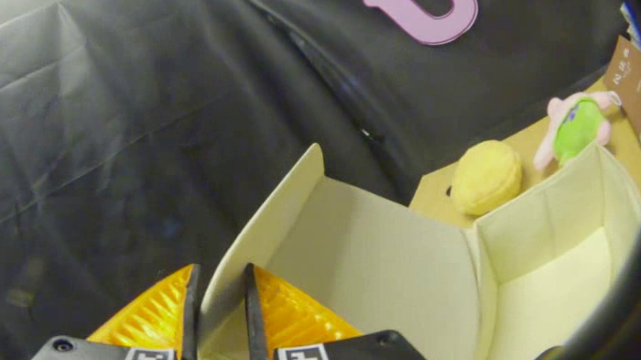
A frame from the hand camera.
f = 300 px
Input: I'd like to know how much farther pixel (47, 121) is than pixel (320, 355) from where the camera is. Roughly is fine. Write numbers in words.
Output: forty-one centimetres
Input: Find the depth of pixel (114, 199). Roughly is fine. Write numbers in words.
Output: fifty-six centimetres
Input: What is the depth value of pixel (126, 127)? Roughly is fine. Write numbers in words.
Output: sixty-one centimetres
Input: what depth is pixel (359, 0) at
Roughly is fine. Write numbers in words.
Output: eighty-two centimetres
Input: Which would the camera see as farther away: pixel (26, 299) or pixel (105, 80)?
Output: pixel (105, 80)
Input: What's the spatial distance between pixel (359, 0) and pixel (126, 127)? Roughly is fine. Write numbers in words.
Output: eighty-four centimetres
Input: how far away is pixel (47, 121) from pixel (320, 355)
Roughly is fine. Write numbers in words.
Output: seventy-nine centimetres
